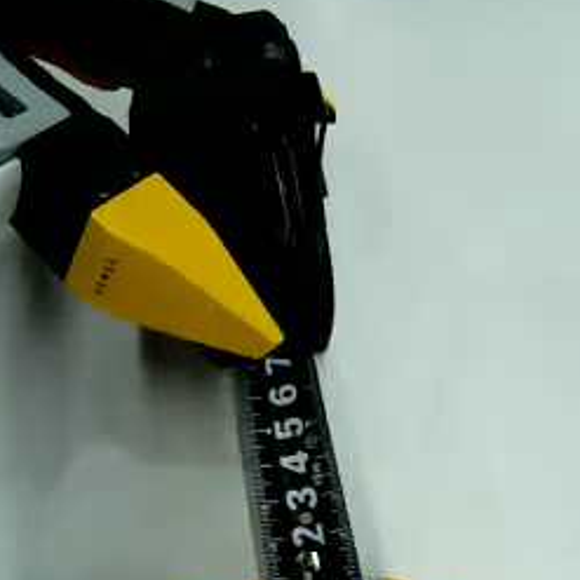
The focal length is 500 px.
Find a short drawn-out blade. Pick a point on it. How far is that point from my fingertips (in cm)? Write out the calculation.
Where the fingertips would meet: pixel (335, 565), depth: about 12.5 cm
Short drawn-out blade: pixel (299, 468), depth: about 11.9 cm
Ahead = object depth - fingertip depth = 11.9 - 12.5 = -0.6 cm
Right of the fingertips: about -0.9 cm
Down from the fingertips: about -3.0 cm
Straight-line distance = sqrt(ahead^2 + right^2 + down^2) = sqrt((-0.6)^2 + (-0.9)^2 + (-3.0)^2) = 3.2 cm
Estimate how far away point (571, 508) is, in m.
0.130
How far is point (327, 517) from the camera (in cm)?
11.4
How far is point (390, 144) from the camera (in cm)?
19.8
